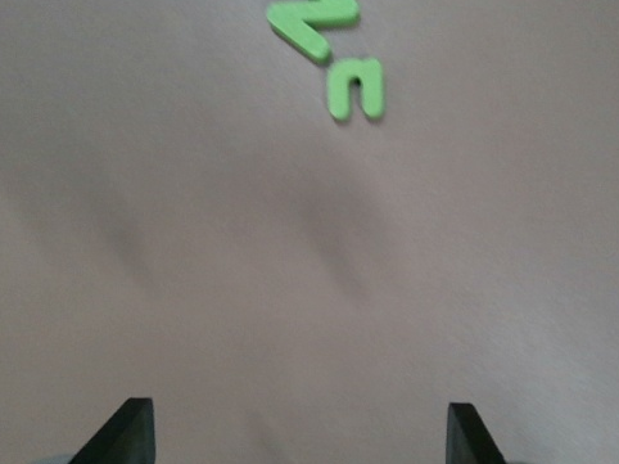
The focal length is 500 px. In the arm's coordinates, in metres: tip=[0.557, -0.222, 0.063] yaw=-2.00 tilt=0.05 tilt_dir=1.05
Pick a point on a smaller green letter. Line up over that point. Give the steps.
Smaller green letter: at (364, 72)
Spot straight below the gripper: (319, 357)
Offset right in the image ≈ 0.024 m
Offset up in the image ≈ 0.129 m
Image right, in the arm's axes = (cos(yaw), sin(yaw)) = (cos(-2.00), sin(-2.00)) = (-0.416, -0.909)
Image up, in the arm's axes = (-sin(yaw), cos(yaw)) = (0.909, -0.416)
Move = offset right * image right + offset up * image up = 0.024 * (-0.416, -0.909) + 0.129 * (0.909, -0.416) = (0.107, -0.075) m
Goal = tip + move = (0.557, -0.222) + (0.107, -0.075) = (0.664, -0.297) m
Distance to move = sqrt(0.107^2 + (-0.075)^2) = 0.131 m
Lined up before moving (within 0.02 m)? 0.131 >= 0.02, so no
